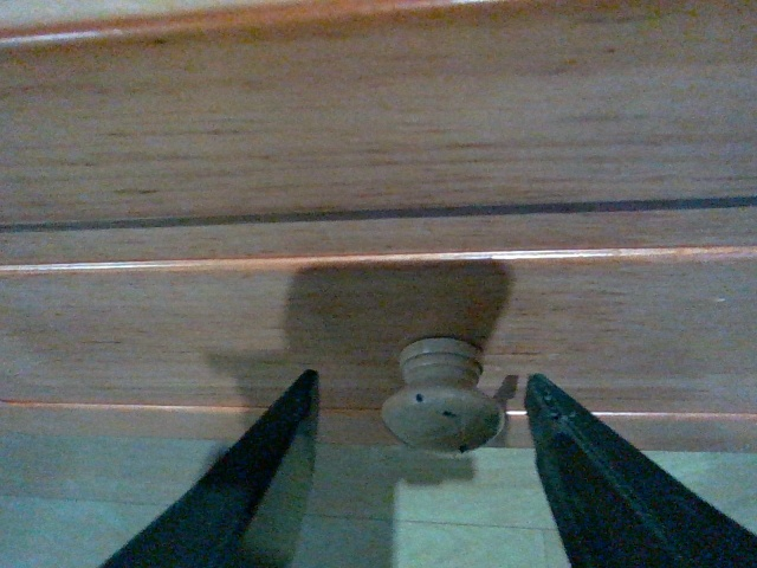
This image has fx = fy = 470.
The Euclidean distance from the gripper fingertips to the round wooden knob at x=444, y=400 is 1.2 cm.
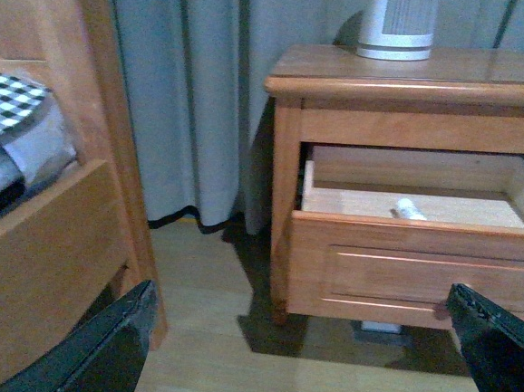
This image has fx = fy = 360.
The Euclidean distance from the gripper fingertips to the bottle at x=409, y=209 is 44.6 cm.
